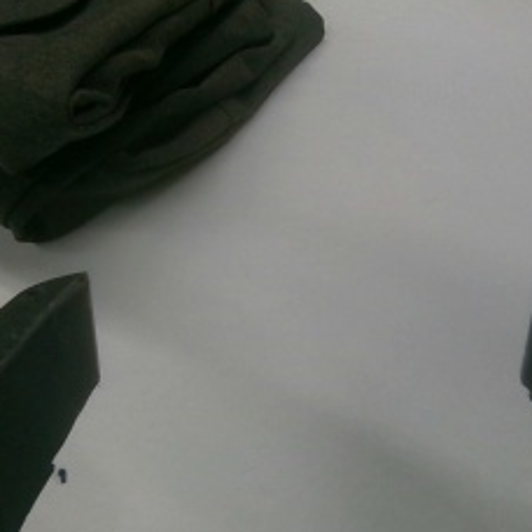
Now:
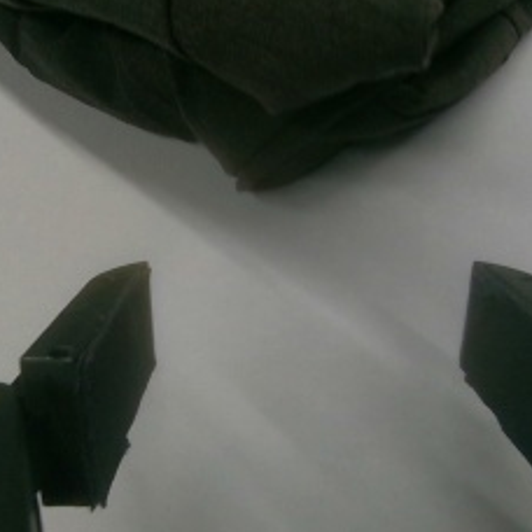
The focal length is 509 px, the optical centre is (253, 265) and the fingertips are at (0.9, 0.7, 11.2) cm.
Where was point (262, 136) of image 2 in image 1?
[16, 193]
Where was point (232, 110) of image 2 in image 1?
out of view
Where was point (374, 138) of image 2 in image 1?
[117, 194]
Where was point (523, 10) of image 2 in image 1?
[240, 103]
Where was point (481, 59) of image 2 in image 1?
[193, 136]
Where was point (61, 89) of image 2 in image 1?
out of view
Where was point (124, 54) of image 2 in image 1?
out of view
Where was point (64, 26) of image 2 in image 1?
out of view
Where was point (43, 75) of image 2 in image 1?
out of view
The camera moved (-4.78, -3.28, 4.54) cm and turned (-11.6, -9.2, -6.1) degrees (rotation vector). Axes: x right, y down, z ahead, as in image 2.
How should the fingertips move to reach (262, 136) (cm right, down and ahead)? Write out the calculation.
Same point in image 1: (16, 193)
Lens distortion: small
Without the rotation = (16, 193) rotated by (11.6, 9.2, 6.1) degrees = (114, 70)
Disparity in x = 114 − 262 = -148 px
Pixels from centre = 114 − 253 = -139 px
Depth = (focal length × move right − pixels from centre × move ahead) ÷ disparity = (509 × (-4.78) − (-139) × 4.54) ÷ (-148) = (-2433.02 − (-631.06)) ÷ (-148) = -1801.96 ÷ (-148) = 12.2 cm
Right of the camera = (x − centre x) × depth ÷ focal length = (262 − 253) × 12.2 ÷ 509 = 0.2 cm
Down from the camera = (y − centre y) × depth ÷ focal length = (136 − 265) × 12.2 ÷ 509 = -3.1 cm
From the fingertips = (right, down, depth) − fingertips = (0.2, -3.1, 12.2) − (0.9, 0.7, 11.2) = (-0.7, -3.8, 1.0) cm
Would the fingertips close on that exact spot? no
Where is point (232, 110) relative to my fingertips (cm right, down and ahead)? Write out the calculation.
Same point in image 1: out of view, so can't triangulate
Depth by eye ≈ 12.7 cm
Right of the camera = (x − centre x) × depth ÷ focal length = (232 − 253) × 12.7 ÷ 509 = -0.5 cm
Down from the camera = (y − centre y) × depth ÷ focal length = (110 − 265) × 12.7 ÷ 509 = -3.9 cm
From the fingertips = (right, down, depth) − fingertips = (-0.5, -3.9, 12.7) − (0.9, 0.7, 11.2) = (-1.4, -4.6, 1.5) cm
Would the fingertips close on that exact spot? no
